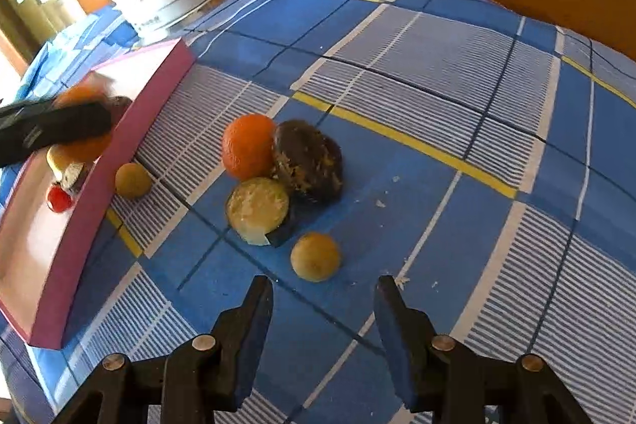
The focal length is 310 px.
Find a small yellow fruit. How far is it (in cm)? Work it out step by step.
Pixel: (315, 256)
Edge pixels: (298, 238), (331, 276)
Span in the image = sqrt((331 - 298)^2 + (276 - 238)^2) = 50 px
Physical span: about 2.3 cm
Distance = focal length * physical span / span in the image = 310 * 2.3 / 50 = 14.3 cm
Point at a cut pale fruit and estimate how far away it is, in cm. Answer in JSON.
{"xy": [257, 204], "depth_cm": 15.3}
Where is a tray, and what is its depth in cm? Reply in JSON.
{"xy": [148, 101], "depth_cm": 22.6}
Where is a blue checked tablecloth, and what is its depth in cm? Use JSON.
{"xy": [557, 176], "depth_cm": 14.7}
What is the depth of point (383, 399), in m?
0.12
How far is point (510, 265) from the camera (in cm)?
13.3
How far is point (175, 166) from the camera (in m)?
0.21
